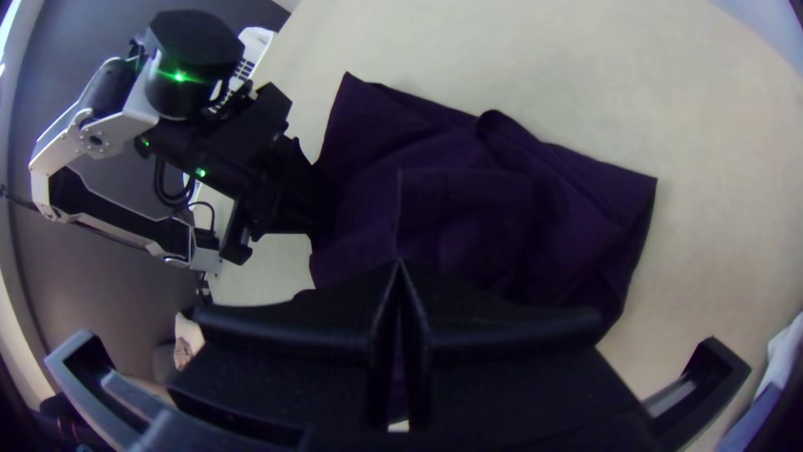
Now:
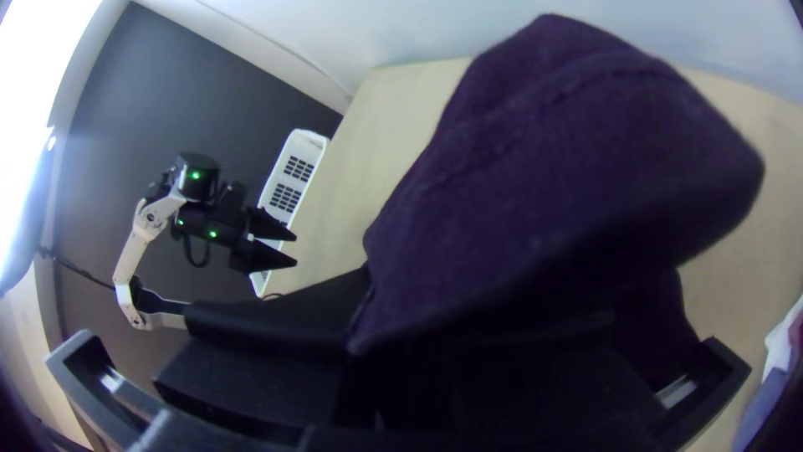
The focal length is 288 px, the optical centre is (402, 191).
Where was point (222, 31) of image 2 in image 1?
out of view
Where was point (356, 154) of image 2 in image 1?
[299, 45]
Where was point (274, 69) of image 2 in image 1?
out of view
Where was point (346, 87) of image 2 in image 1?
out of view
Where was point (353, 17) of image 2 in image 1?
out of view
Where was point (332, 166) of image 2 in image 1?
[273, 60]
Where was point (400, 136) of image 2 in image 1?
[349, 22]
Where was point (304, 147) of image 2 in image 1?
[254, 48]
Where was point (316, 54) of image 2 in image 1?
out of view
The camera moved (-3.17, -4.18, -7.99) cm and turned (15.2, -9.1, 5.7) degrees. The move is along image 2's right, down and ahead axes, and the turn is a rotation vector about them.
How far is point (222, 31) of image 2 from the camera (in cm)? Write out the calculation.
Same point in image 1: out of view, so can't triangulate
Estimated depth ≈ 95.7 cm
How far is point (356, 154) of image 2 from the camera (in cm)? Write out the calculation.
Same point in image 1: (299, 45)
Lens distortion: too large to triangulate
Estimated depth ≈ 62.9 cm
